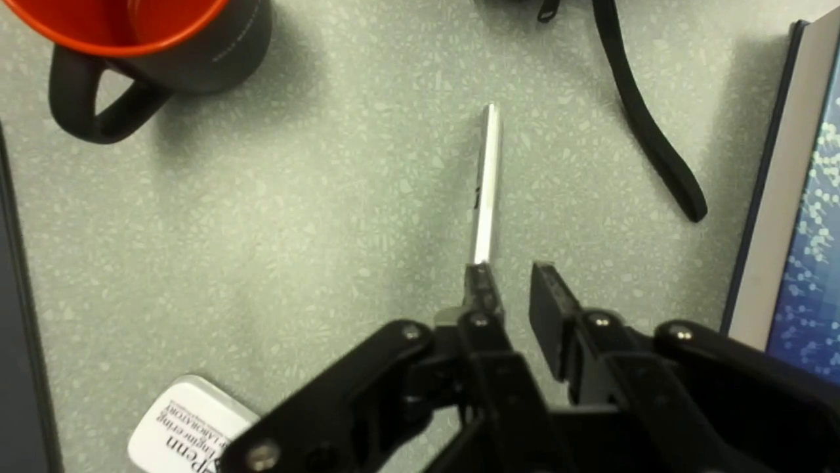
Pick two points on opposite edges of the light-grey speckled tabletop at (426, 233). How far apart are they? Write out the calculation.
Actual size ≈ 37.9 cm
Edges: (24, 238), (739, 230)
Size in pixels = √((739 − 24)² + (238 − 230)²) = 715 px
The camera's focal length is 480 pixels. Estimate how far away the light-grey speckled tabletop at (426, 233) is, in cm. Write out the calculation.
Depth = focal length × actual size / size in pixels = 480 × 37.9 / 715 = 25.4 cm
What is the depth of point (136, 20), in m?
0.23
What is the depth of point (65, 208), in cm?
24.1
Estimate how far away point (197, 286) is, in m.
0.25
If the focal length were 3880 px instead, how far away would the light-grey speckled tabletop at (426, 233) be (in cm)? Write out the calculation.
Depth = focal length × actual size / size in pixels = 3880 × 37.9 / 715 = 205.7 cm
